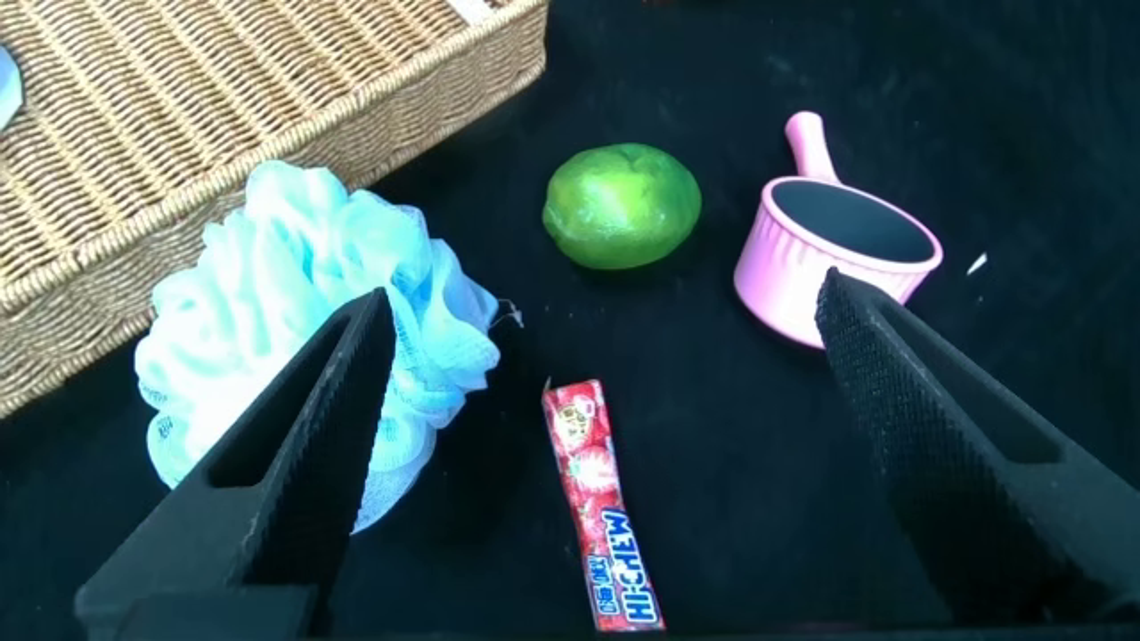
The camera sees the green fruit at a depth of 27.4 cm.
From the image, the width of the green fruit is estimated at 7.9 cm.
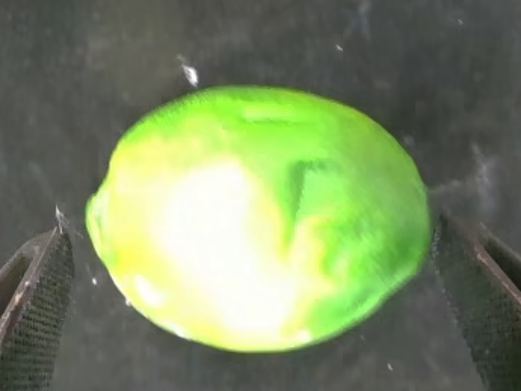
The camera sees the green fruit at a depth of 9.4 cm.
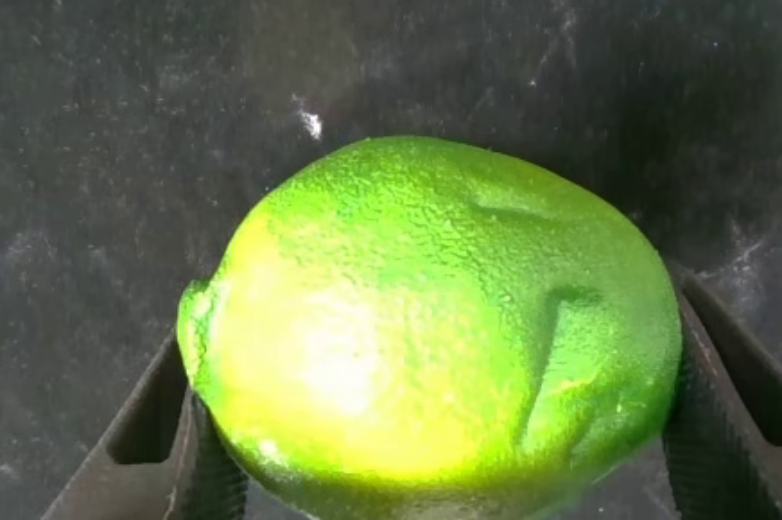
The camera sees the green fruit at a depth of 6.7 cm.
